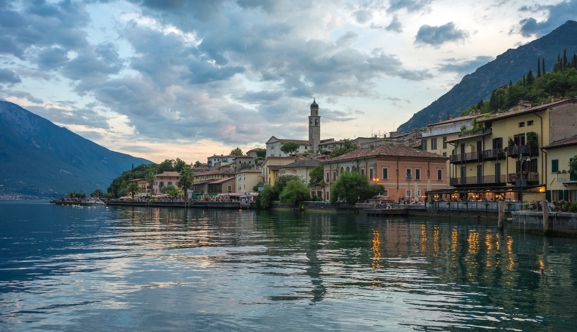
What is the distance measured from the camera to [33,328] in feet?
33.7

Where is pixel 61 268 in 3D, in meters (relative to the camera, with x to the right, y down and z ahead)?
(-9.06, 4.10, 18.00)

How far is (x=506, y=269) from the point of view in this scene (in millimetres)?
17172

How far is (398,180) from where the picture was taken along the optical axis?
65.9 metres

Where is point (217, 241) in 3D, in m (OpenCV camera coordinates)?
(-4.37, 4.69, 27.81)

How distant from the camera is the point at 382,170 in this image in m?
65.3

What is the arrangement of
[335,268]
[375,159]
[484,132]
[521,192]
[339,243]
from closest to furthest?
[335,268] → [339,243] → [521,192] → [484,132] → [375,159]

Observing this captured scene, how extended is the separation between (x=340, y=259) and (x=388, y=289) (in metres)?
6.35

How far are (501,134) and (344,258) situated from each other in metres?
34.8

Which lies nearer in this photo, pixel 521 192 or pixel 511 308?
pixel 511 308

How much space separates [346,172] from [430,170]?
41.9 ft

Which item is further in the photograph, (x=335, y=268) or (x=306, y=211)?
(x=306, y=211)

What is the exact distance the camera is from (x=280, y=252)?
2228 centimetres

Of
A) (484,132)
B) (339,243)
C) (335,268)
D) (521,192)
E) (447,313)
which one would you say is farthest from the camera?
(484,132)

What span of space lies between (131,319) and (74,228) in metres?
33.7

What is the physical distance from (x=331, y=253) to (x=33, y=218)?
5500cm

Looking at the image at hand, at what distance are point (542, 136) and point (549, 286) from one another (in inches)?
1265

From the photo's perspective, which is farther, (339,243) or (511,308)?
(339,243)

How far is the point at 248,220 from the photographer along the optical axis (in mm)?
52750

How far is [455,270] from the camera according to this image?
16.9 metres

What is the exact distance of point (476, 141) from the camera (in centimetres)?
5216

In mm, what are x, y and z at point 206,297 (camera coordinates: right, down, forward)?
(-2352, 3777, 12914)

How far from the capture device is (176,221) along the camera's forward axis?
53.5 meters
